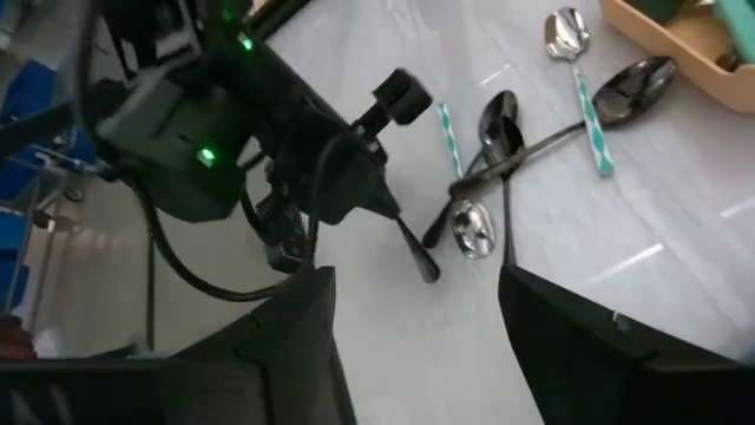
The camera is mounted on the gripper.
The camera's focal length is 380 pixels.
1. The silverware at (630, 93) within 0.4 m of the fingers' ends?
yes
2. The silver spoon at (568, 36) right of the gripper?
yes
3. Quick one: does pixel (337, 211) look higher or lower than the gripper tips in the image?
higher
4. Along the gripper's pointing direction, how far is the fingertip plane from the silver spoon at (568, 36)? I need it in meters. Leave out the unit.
0.297
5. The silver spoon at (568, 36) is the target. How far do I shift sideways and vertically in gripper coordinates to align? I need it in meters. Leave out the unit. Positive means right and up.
(0.167, 0.087)
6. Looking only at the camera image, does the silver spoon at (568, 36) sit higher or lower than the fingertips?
higher
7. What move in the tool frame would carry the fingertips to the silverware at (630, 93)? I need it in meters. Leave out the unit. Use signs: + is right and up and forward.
(0.191, 0.039, 0.223)
